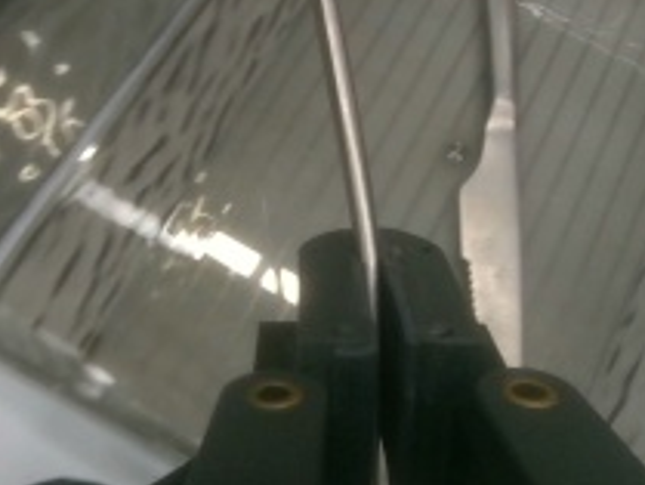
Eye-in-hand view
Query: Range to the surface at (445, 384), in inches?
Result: 3.0 in
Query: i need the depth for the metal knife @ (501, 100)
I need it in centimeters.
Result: 24.7 cm
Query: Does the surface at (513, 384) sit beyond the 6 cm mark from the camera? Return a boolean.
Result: true
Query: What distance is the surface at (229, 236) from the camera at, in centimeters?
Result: 22.6 cm
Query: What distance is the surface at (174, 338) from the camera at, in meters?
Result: 0.214 m
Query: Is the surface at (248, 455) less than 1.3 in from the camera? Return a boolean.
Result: false
